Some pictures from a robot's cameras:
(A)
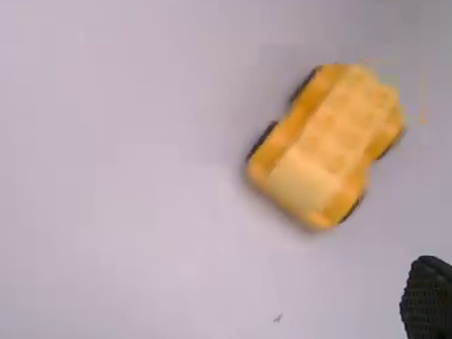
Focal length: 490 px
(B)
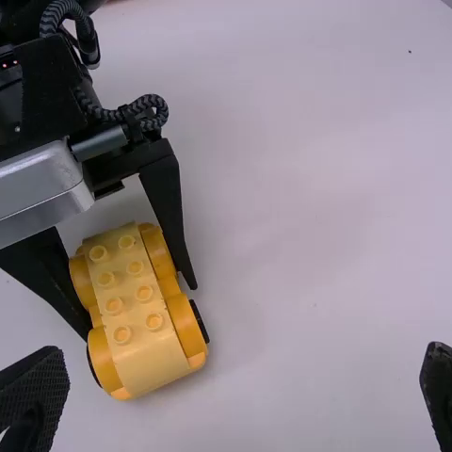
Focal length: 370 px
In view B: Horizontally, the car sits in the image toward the left.
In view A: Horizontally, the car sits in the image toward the right.
